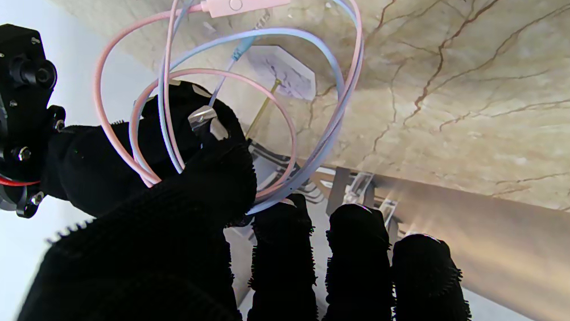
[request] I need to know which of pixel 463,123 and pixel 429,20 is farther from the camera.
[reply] Pixel 463,123.
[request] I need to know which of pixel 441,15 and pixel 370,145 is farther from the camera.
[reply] Pixel 370,145.
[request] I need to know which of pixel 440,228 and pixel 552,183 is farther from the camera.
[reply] Pixel 440,228.
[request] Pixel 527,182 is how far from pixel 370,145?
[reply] Approximately 8.0 inches.
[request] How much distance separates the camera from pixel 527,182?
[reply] Approximately 13.5 inches.
